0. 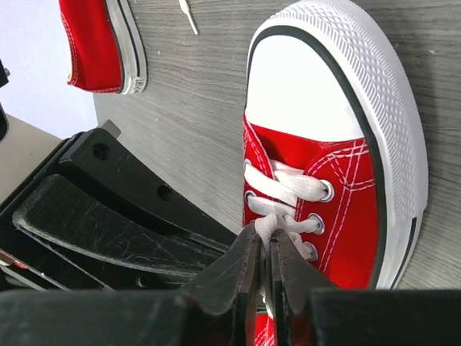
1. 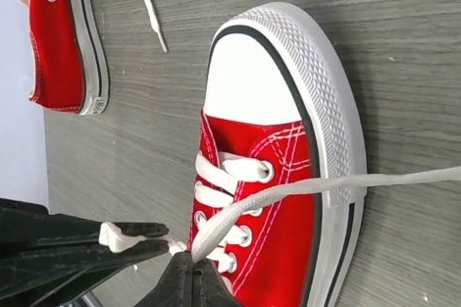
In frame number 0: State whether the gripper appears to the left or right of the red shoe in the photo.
Left
